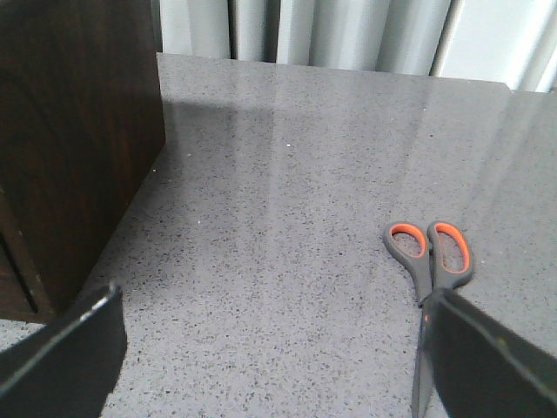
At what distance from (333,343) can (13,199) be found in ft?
0.733

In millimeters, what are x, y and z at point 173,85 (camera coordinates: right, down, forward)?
(-150, -158, 594)

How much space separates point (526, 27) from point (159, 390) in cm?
66.3

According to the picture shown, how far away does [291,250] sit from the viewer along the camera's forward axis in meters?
0.375

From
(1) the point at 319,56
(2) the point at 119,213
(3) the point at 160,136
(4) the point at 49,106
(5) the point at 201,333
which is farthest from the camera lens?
(1) the point at 319,56

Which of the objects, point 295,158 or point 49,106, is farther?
point 295,158

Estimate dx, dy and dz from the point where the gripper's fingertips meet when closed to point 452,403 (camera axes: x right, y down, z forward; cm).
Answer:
(3.5, 1.1, -2.7)

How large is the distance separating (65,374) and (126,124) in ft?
1.053

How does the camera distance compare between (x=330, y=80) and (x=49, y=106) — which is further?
(x=330, y=80)

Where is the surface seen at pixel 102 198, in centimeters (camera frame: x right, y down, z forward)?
(-14.3, -0.1, 34.1)

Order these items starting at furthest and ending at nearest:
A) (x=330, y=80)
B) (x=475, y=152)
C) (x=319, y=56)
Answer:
(x=319, y=56)
(x=330, y=80)
(x=475, y=152)

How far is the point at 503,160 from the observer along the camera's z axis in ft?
1.662

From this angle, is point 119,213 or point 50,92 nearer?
point 50,92

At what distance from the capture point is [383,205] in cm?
43.0

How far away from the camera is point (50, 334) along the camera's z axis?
0.272 ft

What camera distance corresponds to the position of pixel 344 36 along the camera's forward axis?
0.664m

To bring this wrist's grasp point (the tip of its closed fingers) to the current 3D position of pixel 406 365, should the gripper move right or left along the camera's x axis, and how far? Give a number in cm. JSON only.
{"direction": "right", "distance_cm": 8.6}

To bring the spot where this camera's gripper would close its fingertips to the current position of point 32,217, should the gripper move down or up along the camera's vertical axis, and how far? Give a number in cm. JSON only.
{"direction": "up", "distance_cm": 2.1}

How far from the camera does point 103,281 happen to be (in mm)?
334

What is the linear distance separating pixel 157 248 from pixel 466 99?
0.489 meters

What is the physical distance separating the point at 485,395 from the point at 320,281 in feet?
0.902

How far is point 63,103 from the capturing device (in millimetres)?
271

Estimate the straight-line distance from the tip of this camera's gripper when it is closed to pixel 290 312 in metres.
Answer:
0.216

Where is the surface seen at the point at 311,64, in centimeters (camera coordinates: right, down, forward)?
(4.9, -22.5, 71.3)

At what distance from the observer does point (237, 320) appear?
1.039ft

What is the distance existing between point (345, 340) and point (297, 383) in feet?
0.162

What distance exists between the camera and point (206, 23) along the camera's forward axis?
644 mm
